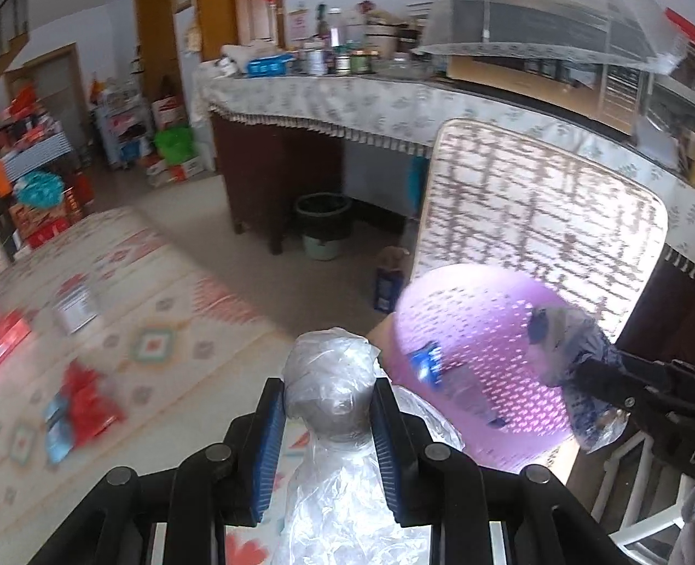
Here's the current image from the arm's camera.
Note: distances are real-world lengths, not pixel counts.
### how far the point at (89, 408) from the point at (267, 112)
Tell me briefly.
~123.0 cm

### Which is the closer of the two, the point at (267, 112) or the point at (221, 462)? Tell me briefly.
It's the point at (221, 462).

### Tell me whether the point at (391, 205) is closer to the camera than the point at (89, 408).
No.

### Would the point at (190, 248) be farther from the viewpoint than the point at (444, 199)?
Yes.

### The point at (442, 199) is how far from the camera? Tell me briefly.
Approximately 55.1 cm.

### How far is the point at (391, 205) to the point at (190, 248)? Tell me briefly.
Around 115.0 cm.

### What's the 3D distance the point at (444, 199) to the point at (221, 462)? Tell me briefly.
Around 55.3 cm.

